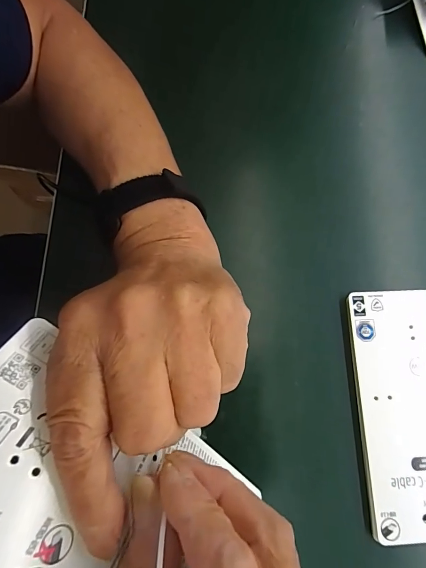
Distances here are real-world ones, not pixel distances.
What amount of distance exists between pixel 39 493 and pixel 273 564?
0.09 m

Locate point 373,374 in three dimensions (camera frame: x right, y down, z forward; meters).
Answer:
(0.131, 0.070, 0.271)

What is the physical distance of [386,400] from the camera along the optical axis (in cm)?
26.5

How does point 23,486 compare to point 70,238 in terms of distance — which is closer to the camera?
point 23,486

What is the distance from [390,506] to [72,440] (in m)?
0.23

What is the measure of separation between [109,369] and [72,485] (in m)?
0.04

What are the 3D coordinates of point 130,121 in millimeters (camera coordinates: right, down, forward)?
(-56, -121, 257)

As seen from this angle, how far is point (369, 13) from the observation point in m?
0.35

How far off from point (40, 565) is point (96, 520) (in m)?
0.02

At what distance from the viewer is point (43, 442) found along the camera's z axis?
0.15 meters

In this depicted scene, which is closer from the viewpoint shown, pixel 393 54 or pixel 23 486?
pixel 23 486

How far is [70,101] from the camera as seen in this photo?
263mm

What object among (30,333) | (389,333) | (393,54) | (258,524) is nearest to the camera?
(258,524)

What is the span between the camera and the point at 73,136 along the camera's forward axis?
28.6 cm

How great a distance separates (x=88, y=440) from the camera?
0.470 feet

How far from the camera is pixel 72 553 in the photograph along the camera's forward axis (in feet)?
0.49

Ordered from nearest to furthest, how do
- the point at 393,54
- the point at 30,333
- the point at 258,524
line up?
the point at 258,524, the point at 30,333, the point at 393,54

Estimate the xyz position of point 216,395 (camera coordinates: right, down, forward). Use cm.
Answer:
(0.4, 4.8, 15.9)

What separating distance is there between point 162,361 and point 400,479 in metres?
0.22

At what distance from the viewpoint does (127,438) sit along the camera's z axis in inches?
5.67

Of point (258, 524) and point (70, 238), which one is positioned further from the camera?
point (70, 238)

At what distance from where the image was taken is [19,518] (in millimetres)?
142

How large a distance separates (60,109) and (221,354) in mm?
234
